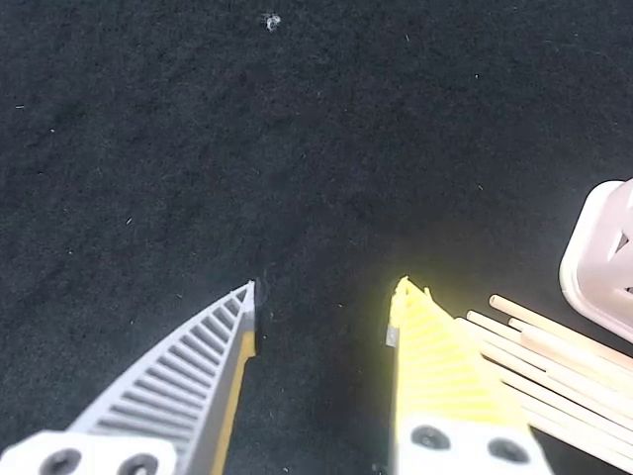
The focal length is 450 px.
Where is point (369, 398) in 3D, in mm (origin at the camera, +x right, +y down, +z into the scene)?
(27, 70, 189)

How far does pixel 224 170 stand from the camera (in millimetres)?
208

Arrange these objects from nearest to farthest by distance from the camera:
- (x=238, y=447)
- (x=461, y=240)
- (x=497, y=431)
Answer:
(x=497, y=431)
(x=238, y=447)
(x=461, y=240)

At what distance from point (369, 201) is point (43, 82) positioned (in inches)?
6.36

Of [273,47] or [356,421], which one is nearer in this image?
[356,421]

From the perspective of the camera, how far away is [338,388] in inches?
7.44

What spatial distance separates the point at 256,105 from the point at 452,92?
10.1 cm

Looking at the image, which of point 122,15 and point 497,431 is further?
point 122,15

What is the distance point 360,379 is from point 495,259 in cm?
8.4

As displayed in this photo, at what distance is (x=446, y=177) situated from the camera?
21.8 cm

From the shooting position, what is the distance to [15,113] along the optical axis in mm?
204

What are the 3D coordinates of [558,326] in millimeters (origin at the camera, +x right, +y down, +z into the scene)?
(113, 42, 201)

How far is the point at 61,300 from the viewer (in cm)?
18.7

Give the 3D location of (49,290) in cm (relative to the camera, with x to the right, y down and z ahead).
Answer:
(-10.6, 2.5, 18.7)

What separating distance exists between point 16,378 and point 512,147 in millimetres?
246

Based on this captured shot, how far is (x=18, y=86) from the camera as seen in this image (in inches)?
8.16

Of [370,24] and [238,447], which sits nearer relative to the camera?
[238,447]

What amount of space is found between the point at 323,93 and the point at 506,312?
13.4 cm

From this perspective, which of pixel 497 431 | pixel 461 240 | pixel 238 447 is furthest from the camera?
pixel 461 240

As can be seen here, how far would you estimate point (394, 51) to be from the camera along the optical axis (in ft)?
0.77

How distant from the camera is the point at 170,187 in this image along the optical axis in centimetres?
20.3

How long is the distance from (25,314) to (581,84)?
11.54 inches

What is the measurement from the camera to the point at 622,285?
0.19 meters
